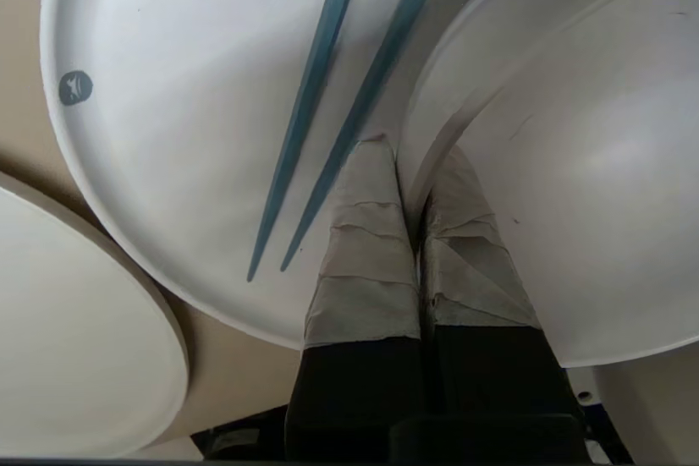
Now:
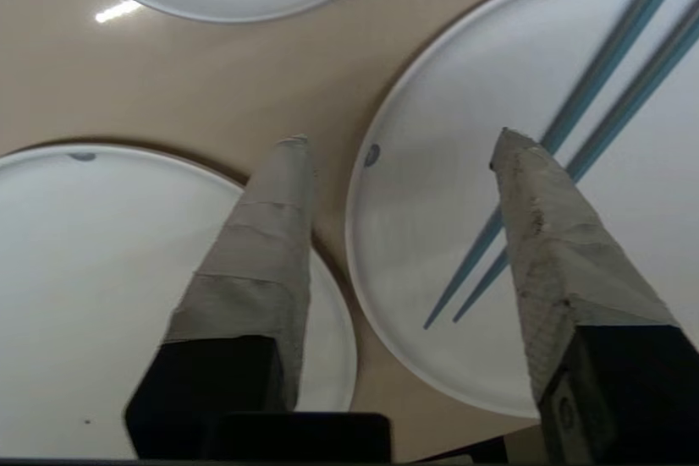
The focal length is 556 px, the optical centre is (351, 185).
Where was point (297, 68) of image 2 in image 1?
out of view
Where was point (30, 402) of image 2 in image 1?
out of view
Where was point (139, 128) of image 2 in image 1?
out of view
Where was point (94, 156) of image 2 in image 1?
out of view
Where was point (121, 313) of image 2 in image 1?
out of view
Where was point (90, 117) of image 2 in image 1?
out of view
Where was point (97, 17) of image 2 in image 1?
out of view
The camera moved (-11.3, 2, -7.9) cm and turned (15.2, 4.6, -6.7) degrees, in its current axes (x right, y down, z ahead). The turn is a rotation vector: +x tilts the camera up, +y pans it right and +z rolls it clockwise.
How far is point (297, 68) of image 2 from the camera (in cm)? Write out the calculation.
Match in image 1: out of view, so can't triangulate
Depth ≈ 25.4 cm
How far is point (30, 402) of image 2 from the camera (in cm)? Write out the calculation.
Match in image 1: out of view, so can't triangulate
Depth ≈ 31.6 cm
